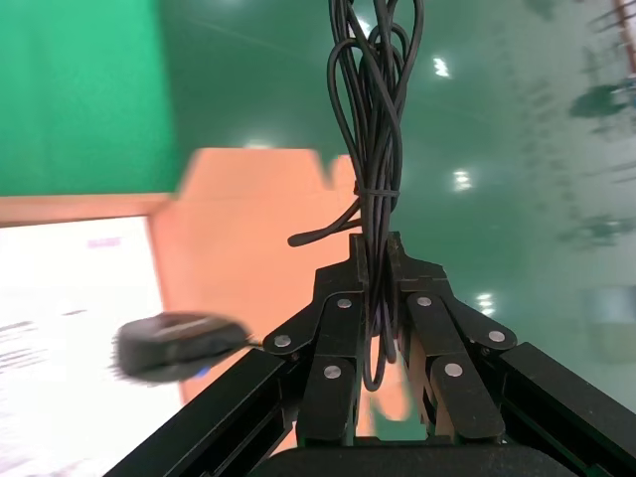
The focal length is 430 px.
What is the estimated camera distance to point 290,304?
0.42 metres

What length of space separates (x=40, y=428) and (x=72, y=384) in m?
0.03

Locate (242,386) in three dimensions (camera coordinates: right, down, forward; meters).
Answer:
(-0.015, 0.030, 0.088)

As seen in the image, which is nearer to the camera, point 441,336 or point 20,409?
point 441,336

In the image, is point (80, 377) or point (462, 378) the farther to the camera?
point (80, 377)

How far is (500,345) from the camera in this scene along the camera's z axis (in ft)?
0.31

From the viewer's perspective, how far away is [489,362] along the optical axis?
9.5 cm

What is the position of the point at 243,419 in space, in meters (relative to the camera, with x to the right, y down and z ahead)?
(-0.014, 0.035, 0.085)

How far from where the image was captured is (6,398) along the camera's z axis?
0.31 meters

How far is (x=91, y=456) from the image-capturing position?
340 millimetres

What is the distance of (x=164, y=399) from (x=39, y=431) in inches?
3.51

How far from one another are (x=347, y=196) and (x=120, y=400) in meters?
0.30

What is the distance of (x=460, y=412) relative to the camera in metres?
0.07

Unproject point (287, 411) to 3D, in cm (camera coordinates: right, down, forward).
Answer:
(-0.7, 3.8, 9.6)

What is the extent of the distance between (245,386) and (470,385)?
1.74 inches

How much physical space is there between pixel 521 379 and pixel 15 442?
1.173 feet

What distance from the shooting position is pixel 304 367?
10.2cm

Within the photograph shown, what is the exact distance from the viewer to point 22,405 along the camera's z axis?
318 mm

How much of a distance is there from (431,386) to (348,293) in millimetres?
40

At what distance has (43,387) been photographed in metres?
0.33

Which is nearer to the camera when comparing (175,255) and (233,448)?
(233,448)
